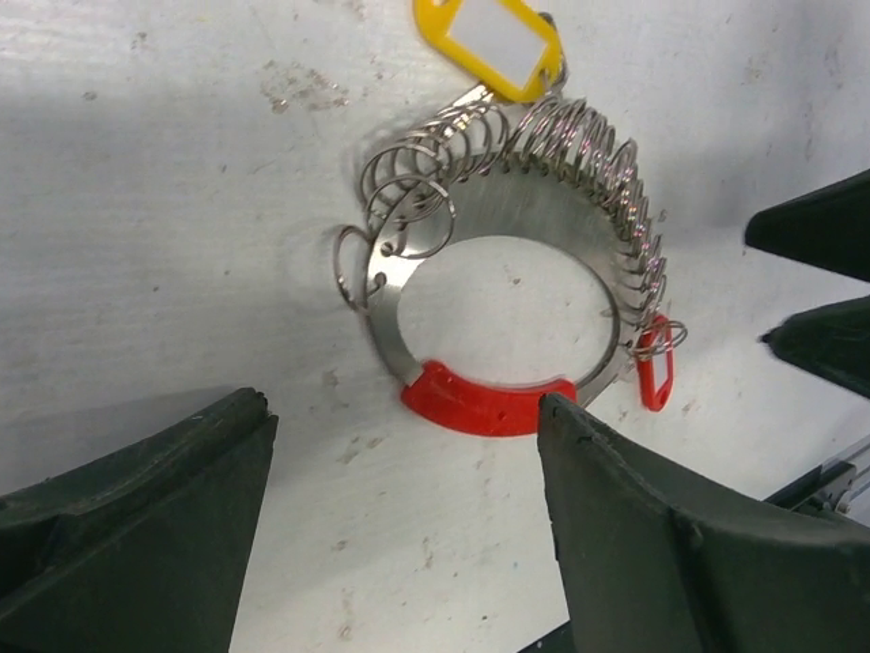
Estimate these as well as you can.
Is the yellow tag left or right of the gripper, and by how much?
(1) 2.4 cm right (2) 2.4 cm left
(1)
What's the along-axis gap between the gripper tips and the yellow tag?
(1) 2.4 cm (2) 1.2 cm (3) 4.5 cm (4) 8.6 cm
(4)
